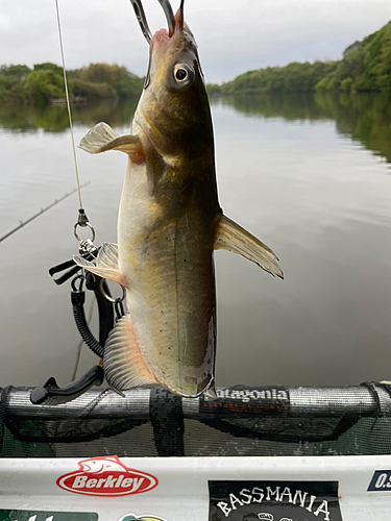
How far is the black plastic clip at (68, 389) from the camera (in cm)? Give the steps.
Edges: (29, 395), (103, 375)
Actual span: about 9.4 cm
Apparent span = sqrt((103 - 29)^2 + (395 - 375)^2) = 77 px
Focal length: about 380 px
Depth = focal length * actual span / apparent span = 380 * 9.4 / 77 = 46.4 cm
